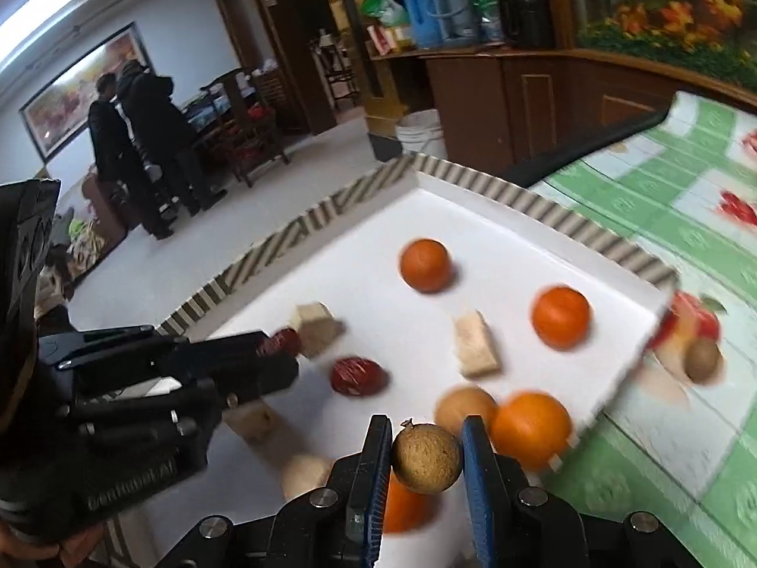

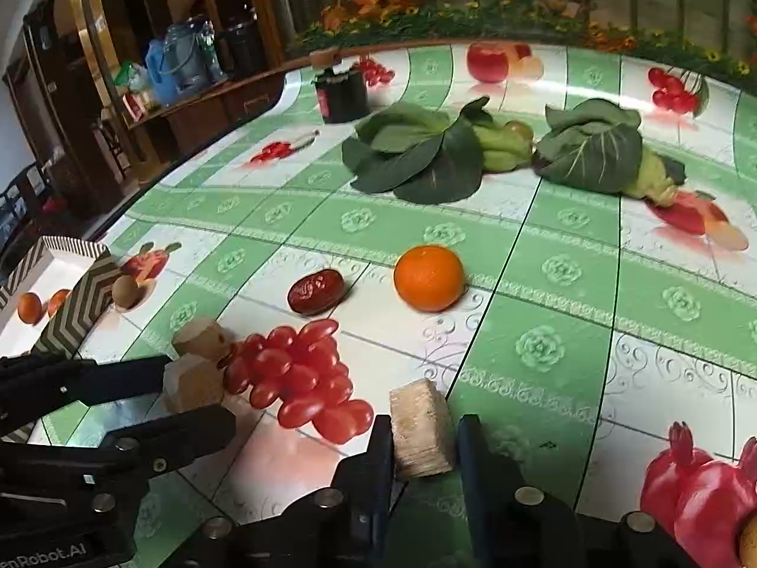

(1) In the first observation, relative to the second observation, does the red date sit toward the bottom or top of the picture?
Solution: bottom
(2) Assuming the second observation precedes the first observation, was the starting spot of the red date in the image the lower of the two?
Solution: no
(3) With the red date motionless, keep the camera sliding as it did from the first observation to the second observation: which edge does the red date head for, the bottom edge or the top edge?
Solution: the top edge
